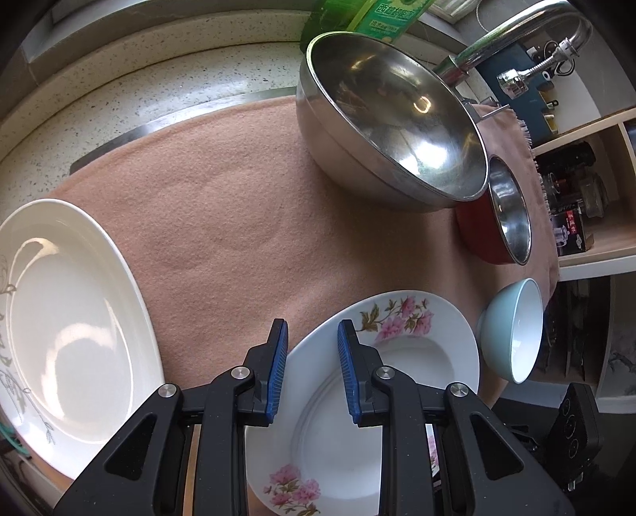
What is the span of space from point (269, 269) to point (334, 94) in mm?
116

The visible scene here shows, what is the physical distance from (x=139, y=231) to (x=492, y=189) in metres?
0.309

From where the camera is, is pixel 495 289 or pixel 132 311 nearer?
pixel 132 311

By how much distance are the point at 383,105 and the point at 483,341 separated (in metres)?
0.229

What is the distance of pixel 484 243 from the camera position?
0.176 metres

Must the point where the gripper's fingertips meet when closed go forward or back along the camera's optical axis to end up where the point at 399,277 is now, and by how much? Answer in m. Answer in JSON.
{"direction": "forward", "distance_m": 0.044}

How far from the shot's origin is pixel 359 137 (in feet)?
0.298

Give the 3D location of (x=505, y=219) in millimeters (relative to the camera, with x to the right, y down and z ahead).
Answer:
(219, -50, 212)

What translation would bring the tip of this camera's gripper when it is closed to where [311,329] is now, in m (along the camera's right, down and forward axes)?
(-0.001, 0.005, 0.012)

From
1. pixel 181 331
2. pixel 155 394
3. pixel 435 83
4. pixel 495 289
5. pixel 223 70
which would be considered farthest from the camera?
pixel 495 289

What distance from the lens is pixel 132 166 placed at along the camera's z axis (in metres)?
0.118

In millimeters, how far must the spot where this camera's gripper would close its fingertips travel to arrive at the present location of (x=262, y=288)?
37

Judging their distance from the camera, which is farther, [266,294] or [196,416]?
[266,294]

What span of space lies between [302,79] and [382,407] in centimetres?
14.4

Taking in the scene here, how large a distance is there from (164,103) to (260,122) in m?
0.108

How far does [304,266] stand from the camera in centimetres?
15.0

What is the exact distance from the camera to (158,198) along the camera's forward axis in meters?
0.123

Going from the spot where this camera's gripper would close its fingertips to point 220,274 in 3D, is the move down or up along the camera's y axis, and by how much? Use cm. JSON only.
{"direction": "up", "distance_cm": 2.9}

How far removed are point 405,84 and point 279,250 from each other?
0.525 feet

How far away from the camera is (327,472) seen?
12.7 cm

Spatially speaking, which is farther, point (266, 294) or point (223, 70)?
point (223, 70)

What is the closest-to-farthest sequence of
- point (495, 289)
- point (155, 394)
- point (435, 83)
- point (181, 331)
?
point (155, 394), point (181, 331), point (435, 83), point (495, 289)

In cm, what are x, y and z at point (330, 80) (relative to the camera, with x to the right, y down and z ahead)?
(1.0, -11.1, 11.7)

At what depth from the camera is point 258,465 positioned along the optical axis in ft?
0.324

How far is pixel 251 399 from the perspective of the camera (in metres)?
0.068

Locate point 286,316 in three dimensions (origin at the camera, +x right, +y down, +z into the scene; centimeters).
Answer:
(-1.6, 3.1, 14.1)

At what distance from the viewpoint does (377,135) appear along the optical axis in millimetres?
143
